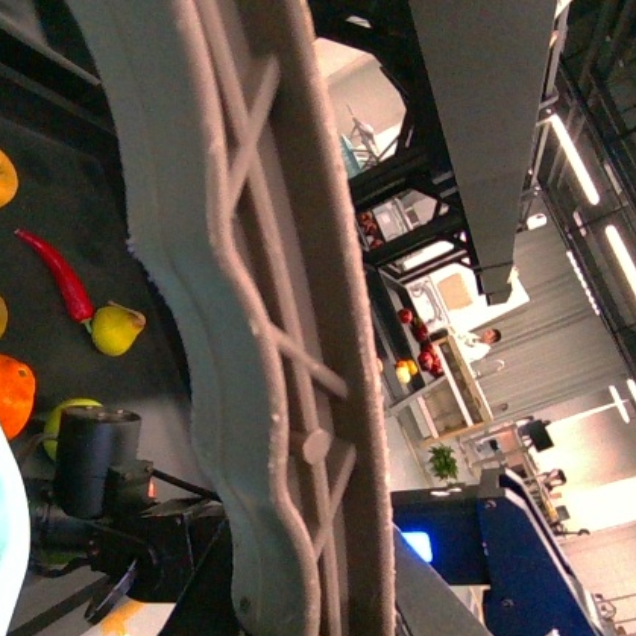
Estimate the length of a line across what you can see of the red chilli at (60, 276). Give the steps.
Real size ≈ 14.3 cm
Edges: (31, 232), (89, 319)
Apparent size = sqrt((89 - 31)^2 + (319 - 232)^2) = 105 px
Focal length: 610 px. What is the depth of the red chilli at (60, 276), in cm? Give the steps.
Distance = focal length * real size / apparent size = 610 * 14.3 / 105 = 83.1 cm
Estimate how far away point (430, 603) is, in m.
0.069
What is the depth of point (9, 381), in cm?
58.3
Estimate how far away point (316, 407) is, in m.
0.065
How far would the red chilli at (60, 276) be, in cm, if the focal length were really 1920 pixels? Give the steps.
Distance = focal length * real size / apparent size = 1920 * 14.3 / 105 = 261.5 cm
